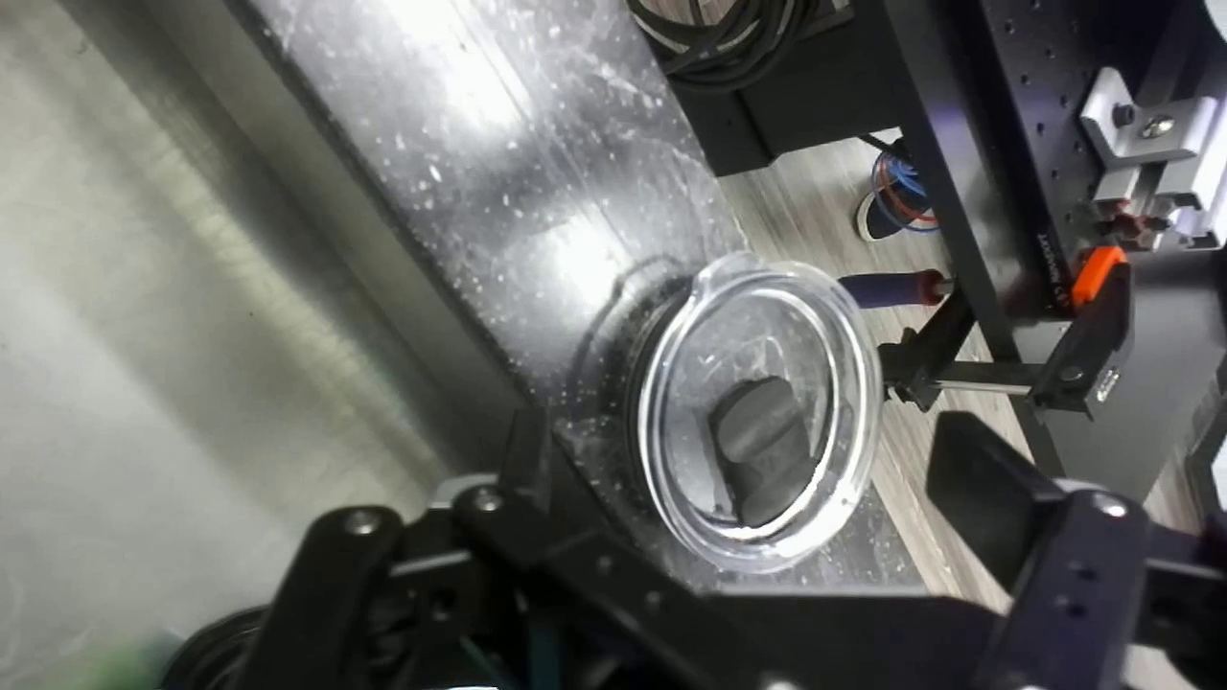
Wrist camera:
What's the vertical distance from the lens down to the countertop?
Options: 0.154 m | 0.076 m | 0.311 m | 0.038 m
0.154 m

